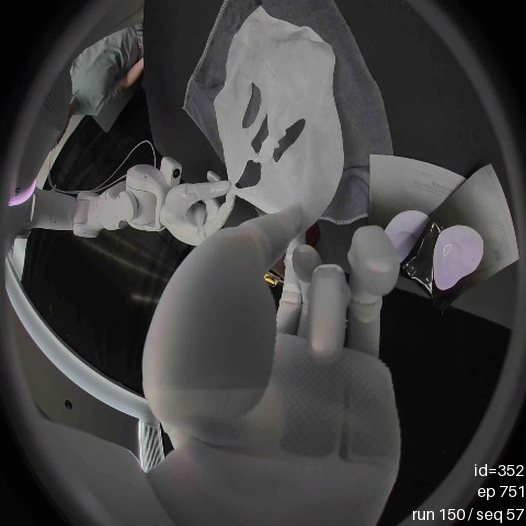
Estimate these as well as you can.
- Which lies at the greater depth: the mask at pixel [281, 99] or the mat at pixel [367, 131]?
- The mask
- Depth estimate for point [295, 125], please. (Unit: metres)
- 0.153 m
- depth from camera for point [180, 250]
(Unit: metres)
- 1.095 m
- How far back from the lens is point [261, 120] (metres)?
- 0.170 m
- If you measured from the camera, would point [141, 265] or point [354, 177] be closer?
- Point [354, 177]
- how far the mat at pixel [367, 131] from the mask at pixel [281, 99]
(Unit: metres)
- 0.101 m
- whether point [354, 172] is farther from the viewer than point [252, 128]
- No
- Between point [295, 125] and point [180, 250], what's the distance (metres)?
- 1.192 m
